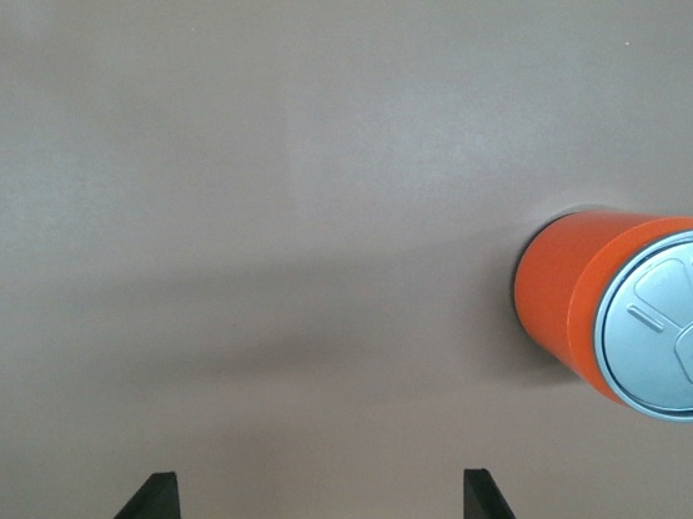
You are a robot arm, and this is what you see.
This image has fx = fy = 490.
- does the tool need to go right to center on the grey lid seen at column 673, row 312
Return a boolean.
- true
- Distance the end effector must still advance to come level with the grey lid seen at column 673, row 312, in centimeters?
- approx. 23.4 centimeters
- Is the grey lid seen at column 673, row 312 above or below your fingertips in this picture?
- above
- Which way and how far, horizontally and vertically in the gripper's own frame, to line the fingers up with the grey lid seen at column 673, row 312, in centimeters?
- 27.7 centimeters right, then 2.3 centimeters up
